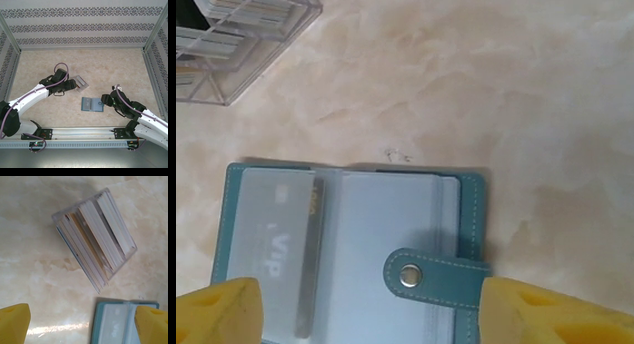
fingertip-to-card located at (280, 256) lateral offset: 5.0 cm to the left
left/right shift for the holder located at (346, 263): 1.1 cm to the left
